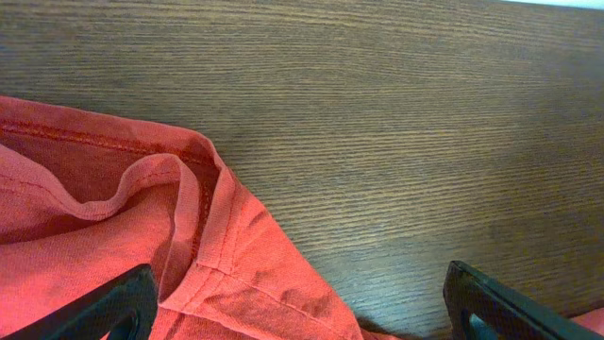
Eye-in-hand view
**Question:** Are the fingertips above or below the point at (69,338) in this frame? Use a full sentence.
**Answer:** In the frame, the fingertips are above the point at (69,338).

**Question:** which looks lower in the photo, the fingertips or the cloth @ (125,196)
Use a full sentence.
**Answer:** In the photo, the fingertips appear lower than the cloth @ (125,196).

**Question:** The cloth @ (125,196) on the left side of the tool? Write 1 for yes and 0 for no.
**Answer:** 1

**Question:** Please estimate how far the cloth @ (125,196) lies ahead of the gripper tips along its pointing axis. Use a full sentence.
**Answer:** Measured along the approach axis, the fingertips are short of the cloth @ (125,196) by 1.5 in.

